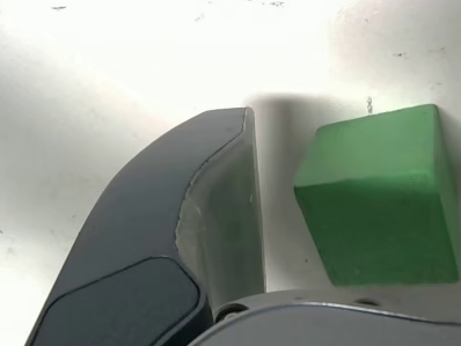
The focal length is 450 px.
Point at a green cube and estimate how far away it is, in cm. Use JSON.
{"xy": [374, 189], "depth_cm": 11.9}
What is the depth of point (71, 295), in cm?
7.2
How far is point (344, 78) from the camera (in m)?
0.15
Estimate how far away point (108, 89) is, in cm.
18.6
